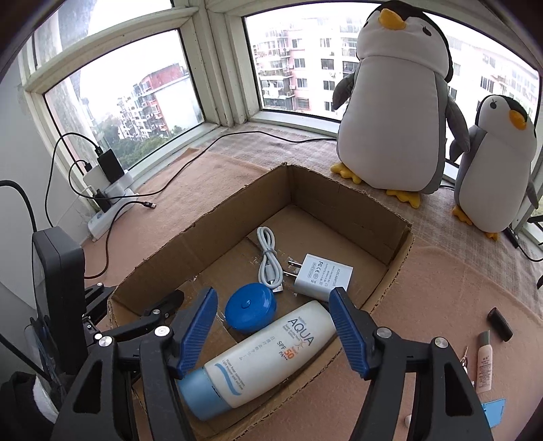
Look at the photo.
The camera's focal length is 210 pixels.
So how far is the spot at x=352, y=325 from the spot at x=405, y=188 (cm)?
Approximately 26.0 cm.

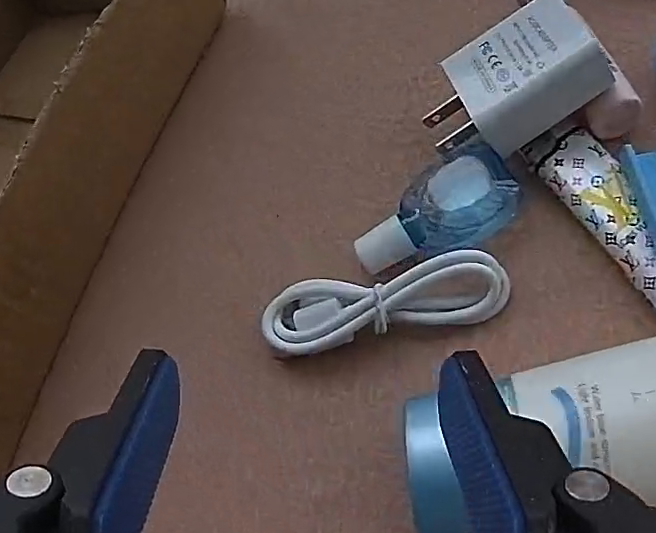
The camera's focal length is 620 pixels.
So how far is the spot at x=36, y=210 from the spot at x=203, y=97 (cm)?
Approximately 9.7 cm.

